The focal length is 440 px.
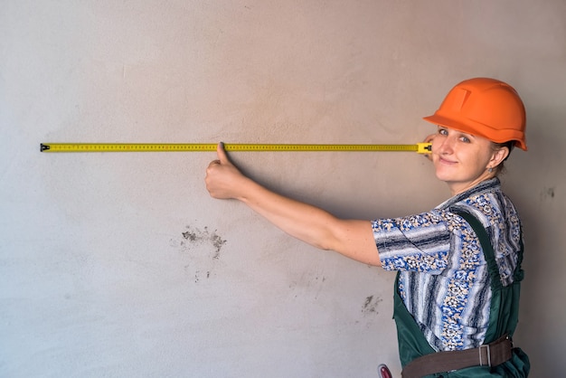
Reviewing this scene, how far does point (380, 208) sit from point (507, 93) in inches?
27.3

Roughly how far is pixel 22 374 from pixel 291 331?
953 mm

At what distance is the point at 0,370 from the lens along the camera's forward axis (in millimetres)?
1375

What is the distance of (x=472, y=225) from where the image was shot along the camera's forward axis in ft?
4.28

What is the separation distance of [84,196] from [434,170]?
152 cm

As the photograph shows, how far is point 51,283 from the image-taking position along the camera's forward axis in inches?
54.9

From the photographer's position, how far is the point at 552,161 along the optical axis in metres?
2.49

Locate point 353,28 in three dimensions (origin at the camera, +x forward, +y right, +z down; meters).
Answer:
(1.80, 0.29, -0.66)

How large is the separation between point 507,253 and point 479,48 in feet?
3.91

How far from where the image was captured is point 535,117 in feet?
7.88

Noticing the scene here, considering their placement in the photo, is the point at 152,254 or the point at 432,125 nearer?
the point at 152,254

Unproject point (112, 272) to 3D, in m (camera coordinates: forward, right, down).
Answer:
(1.46, -0.57, 0.28)

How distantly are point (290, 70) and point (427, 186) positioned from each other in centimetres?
89

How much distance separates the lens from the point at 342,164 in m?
1.83

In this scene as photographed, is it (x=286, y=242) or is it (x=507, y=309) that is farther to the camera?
(x=286, y=242)

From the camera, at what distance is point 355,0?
179 cm

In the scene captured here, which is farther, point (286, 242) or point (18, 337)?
point (286, 242)

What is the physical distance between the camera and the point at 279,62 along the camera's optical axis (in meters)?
1.66

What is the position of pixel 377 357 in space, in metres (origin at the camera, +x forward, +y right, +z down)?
(2.03, 0.44, 0.78)

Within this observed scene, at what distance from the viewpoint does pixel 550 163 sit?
2480mm

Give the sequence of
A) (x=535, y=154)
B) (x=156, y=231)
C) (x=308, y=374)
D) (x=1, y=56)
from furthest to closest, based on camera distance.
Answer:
1. (x=535, y=154)
2. (x=308, y=374)
3. (x=156, y=231)
4. (x=1, y=56)

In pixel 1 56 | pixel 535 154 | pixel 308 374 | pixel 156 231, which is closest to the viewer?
pixel 1 56

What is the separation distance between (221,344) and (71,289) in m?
0.58
